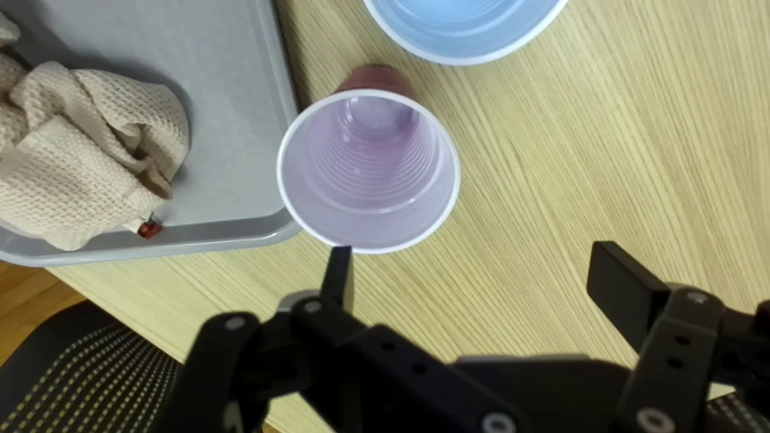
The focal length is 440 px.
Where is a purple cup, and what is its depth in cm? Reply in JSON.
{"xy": [370, 171], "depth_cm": 29.1}
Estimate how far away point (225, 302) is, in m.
0.427
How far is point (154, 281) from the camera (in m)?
0.414
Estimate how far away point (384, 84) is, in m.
0.227
